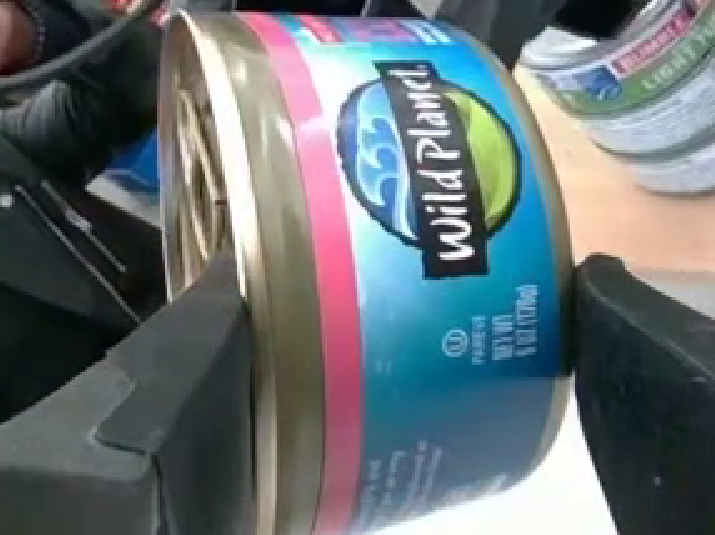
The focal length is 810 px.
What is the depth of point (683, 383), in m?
0.07
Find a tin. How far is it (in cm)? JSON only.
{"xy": [383, 206], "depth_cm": 9.3}
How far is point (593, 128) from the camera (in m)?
0.31
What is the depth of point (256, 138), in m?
0.09
